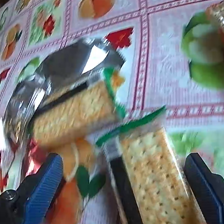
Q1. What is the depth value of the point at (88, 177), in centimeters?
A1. 15.2 centimeters

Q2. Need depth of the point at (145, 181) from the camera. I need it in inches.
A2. 4.4 inches

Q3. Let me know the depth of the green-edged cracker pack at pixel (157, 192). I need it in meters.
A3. 0.105 meters

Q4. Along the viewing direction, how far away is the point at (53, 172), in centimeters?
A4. 10.3 centimeters

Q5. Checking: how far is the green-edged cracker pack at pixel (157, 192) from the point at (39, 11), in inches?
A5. 14.2 inches

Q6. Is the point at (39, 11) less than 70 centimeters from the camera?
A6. Yes

